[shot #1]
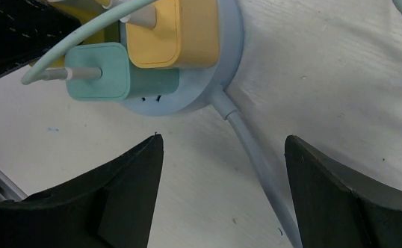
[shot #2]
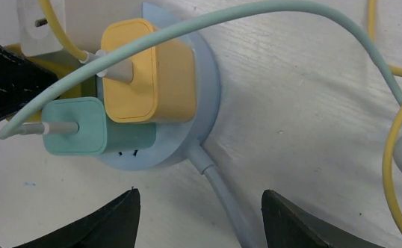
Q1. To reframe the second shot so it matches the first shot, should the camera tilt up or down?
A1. down

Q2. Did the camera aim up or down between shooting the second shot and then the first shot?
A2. down

